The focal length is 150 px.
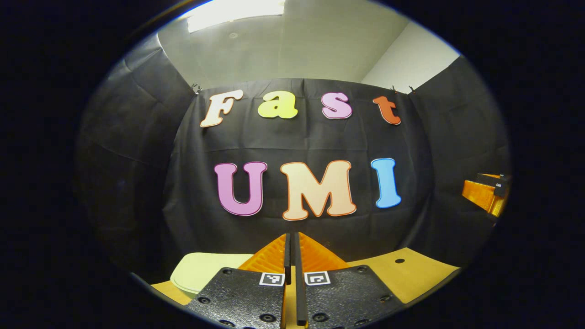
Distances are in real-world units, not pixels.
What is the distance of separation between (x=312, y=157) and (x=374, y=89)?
760mm

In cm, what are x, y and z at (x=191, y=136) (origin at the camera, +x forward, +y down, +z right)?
(73.2, -20.7, -61.8)

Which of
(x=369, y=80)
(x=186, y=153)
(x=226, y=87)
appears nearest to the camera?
(x=186, y=153)

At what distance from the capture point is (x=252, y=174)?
65.9cm

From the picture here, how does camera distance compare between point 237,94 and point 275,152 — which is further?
point 237,94

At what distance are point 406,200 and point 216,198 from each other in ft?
3.157

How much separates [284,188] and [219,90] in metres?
0.922

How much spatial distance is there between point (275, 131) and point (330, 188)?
41.6 cm

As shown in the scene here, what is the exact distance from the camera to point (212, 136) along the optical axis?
0.724m

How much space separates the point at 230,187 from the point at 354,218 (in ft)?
2.002

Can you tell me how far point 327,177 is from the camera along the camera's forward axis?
647mm

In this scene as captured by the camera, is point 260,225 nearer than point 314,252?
No

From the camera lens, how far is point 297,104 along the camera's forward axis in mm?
773

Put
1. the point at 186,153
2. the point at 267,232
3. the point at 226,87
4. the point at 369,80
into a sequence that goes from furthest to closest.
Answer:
the point at 369,80 → the point at 226,87 → the point at 186,153 → the point at 267,232

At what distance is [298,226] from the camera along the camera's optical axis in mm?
610

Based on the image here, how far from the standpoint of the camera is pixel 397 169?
0.600 meters

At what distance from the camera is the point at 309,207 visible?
2.037 feet

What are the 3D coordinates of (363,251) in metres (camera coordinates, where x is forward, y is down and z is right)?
(0.544, 0.480, 0.356)

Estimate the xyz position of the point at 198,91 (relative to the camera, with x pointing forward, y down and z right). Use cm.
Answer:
(84.1, -68.5, -75.1)

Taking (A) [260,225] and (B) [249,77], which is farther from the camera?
(B) [249,77]

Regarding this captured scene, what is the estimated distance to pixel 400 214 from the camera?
1.762ft

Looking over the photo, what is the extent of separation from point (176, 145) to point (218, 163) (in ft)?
1.180

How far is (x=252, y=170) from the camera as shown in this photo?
0.663m
